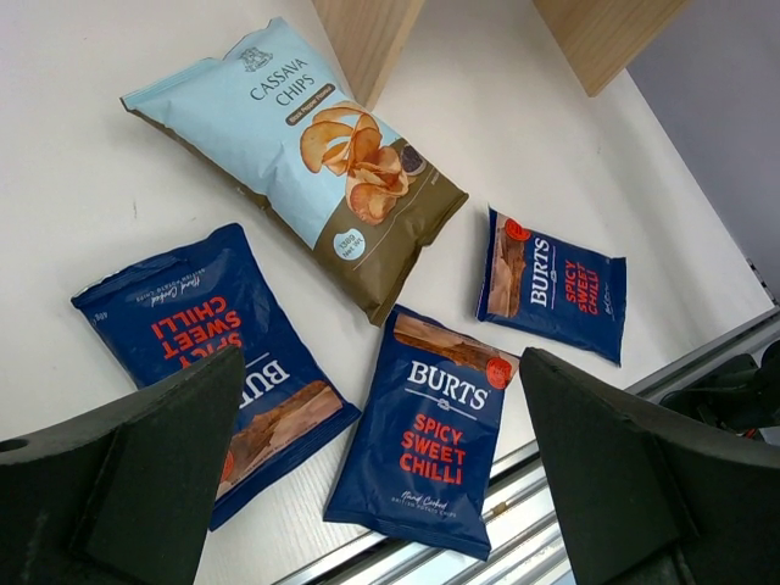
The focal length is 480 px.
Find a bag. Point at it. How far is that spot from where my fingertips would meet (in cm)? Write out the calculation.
Where the fingertips would meet: at (385, 358), depth: about 14.9 cm
Bag: at (412, 482), depth: about 37.3 cm
Ahead = object depth - fingertip depth = 37.3 - 14.9 = 22.4 cm
Right of the fingertips: about 1.8 cm
Down from the fingertips: about 12.6 cm
Straight-line distance = sqrt(ahead^2 + right^2 + down^2) = sqrt(22.4^2 + 1.8^2 + 12.6^2) = 25.8 cm
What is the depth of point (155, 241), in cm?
39.5
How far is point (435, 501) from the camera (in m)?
0.373
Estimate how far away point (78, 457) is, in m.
0.069
